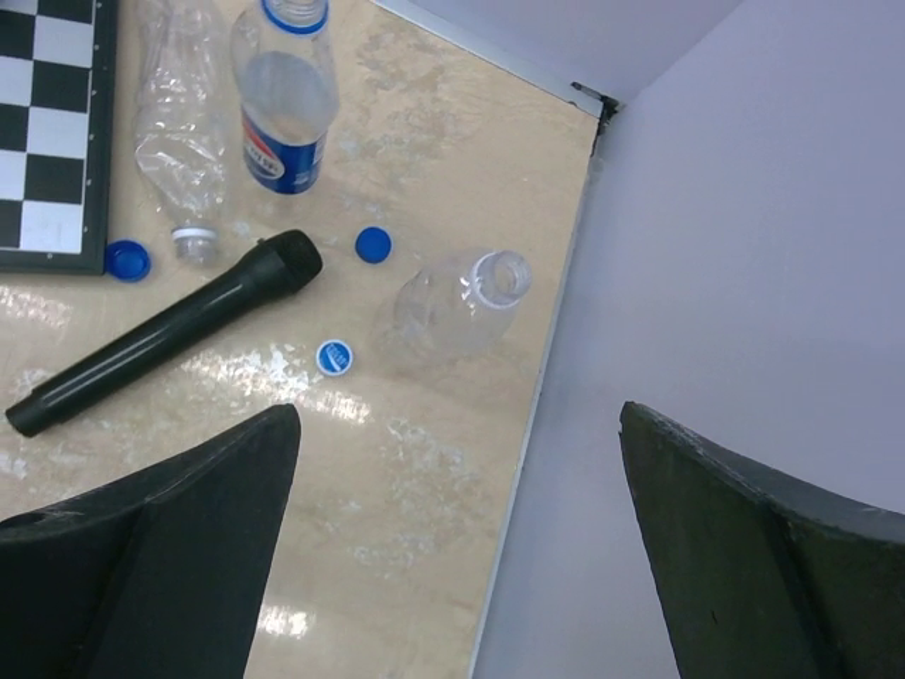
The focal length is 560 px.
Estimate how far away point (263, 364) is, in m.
0.441
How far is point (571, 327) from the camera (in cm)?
54.5
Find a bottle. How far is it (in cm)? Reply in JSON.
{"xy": [284, 74], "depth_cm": 28.8}
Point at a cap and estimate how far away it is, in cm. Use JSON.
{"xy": [372, 244], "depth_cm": 47.6}
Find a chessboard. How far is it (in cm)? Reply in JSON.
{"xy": [58, 43], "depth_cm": 40.6}
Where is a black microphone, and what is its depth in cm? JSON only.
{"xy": [284, 262], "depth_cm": 41.3}
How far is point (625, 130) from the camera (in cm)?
58.5
